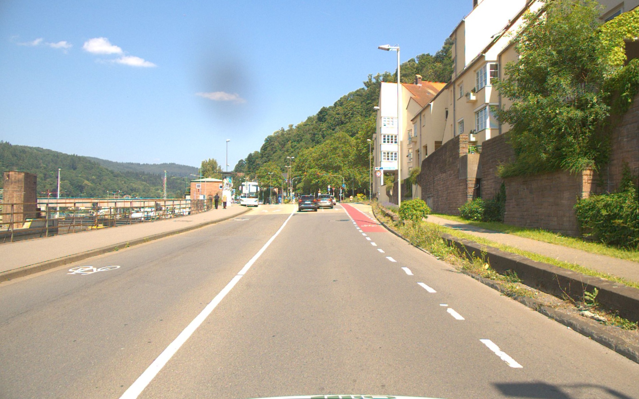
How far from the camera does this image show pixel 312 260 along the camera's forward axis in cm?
1304

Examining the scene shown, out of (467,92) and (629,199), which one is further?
(467,92)

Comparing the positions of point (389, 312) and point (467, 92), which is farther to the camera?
point (467, 92)

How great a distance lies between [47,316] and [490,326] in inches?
223

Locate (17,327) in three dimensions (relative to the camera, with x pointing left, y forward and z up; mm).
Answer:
(3666, 6412, -1496)

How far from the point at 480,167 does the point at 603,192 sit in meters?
11.9

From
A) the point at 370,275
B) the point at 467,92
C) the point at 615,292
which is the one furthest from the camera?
the point at 467,92

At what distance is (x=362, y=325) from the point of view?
21.3 ft

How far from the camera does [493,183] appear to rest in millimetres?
25911

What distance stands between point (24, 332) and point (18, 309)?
1738 mm

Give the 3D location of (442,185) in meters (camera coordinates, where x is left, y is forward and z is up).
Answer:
(-7.34, 33.46, 0.66)

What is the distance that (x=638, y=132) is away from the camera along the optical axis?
564 inches

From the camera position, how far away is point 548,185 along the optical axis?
59.1ft

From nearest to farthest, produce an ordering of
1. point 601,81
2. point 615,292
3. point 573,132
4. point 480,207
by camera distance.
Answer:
point 615,292
point 601,81
point 573,132
point 480,207

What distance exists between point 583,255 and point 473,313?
18.5ft

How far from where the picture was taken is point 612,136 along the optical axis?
1556 cm

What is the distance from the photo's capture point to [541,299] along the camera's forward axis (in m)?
7.91

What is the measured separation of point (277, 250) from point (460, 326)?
911cm

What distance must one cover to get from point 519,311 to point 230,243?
39.1 feet

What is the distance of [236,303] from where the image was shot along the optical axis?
7765 millimetres

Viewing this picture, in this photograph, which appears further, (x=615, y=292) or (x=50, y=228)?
(x=50, y=228)

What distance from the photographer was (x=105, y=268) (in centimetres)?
1188

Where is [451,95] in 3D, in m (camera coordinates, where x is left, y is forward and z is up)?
(-10.41, 44.11, 7.90)
